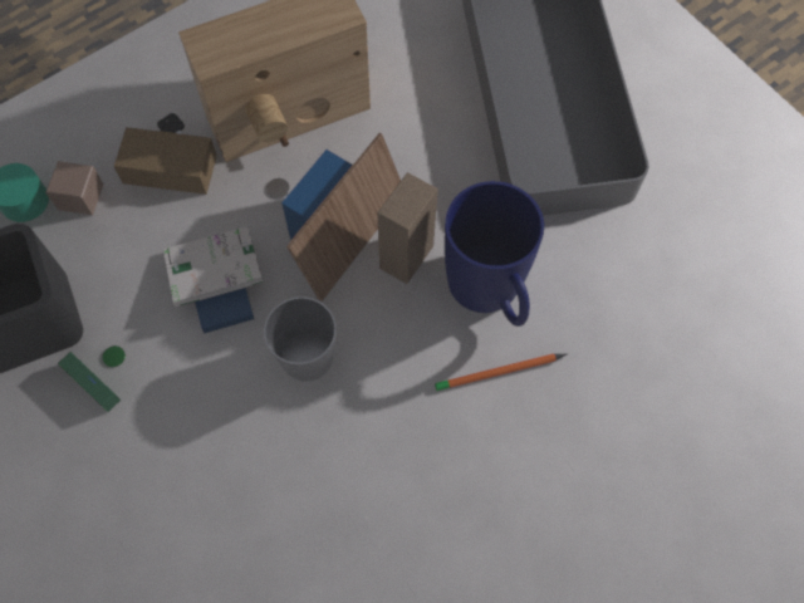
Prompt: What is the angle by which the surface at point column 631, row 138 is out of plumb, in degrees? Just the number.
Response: 0

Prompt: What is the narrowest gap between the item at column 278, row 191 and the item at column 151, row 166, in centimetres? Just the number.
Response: 6

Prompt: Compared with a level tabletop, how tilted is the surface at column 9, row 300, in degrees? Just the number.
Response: 0

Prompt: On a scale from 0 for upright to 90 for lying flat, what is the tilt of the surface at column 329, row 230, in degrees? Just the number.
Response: 18

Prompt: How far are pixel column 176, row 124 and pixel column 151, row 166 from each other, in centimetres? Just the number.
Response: 8

